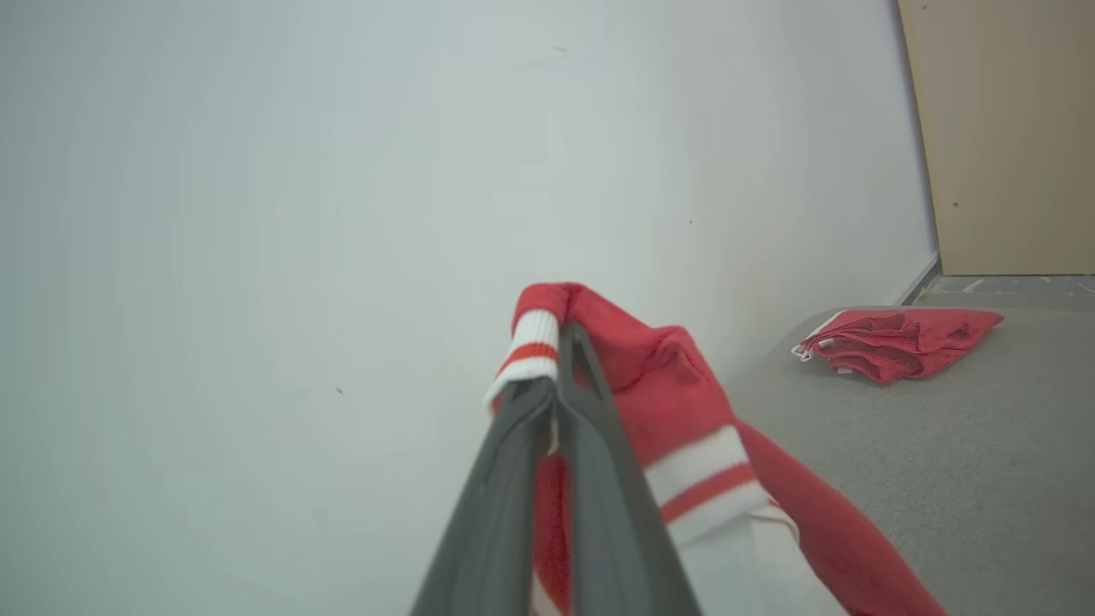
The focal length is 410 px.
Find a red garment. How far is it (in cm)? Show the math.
Pixel: (891, 345)
Edges: (897, 311), (898, 377)
Apparent size = √((898 - 897)² + (377 - 311)²) = 66 px
Real size ≈ 7.4 cm
Depth = focal length · real size / apparent size = 410 · 7.4 / 66 = 46.0 cm
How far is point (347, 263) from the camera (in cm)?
46.9
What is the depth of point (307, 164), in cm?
44.4
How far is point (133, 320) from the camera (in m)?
0.38
